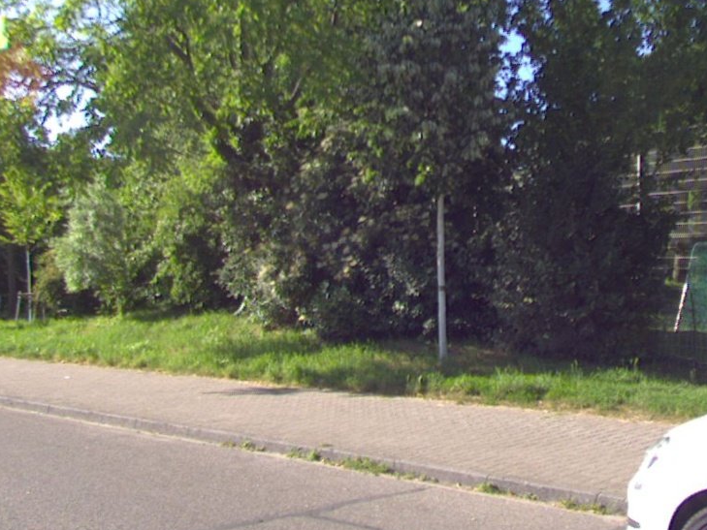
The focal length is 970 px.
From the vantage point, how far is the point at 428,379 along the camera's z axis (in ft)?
40.9

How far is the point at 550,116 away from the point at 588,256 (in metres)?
2.62

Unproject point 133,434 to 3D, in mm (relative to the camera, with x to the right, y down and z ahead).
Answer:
(-2463, 1858, 10972)

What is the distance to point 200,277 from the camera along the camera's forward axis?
2018cm

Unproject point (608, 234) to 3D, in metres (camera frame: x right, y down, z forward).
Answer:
(3.49, -0.39, 13.09)

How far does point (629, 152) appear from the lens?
12.8 metres

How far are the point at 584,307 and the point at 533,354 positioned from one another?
1040mm

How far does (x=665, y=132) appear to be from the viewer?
41.0 ft

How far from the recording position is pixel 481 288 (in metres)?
15.0

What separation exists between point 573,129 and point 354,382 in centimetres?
464

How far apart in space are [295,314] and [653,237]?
6.28m

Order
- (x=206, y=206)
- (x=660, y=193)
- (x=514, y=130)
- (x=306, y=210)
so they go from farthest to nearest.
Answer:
(x=206, y=206) > (x=306, y=210) > (x=514, y=130) > (x=660, y=193)

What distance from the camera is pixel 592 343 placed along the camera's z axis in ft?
43.6

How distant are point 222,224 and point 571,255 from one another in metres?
7.23

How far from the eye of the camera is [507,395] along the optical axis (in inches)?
453

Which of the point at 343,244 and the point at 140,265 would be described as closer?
the point at 343,244

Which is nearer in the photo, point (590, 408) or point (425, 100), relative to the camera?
point (590, 408)

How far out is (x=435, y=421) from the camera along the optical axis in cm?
1047

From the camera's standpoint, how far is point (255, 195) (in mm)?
17977

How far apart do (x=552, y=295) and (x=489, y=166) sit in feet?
9.85

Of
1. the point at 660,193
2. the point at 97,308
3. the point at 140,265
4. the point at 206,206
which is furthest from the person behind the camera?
the point at 97,308

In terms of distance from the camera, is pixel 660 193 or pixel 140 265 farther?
pixel 140 265

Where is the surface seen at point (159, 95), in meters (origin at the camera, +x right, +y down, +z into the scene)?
(-3.18, -2.72, 16.11)
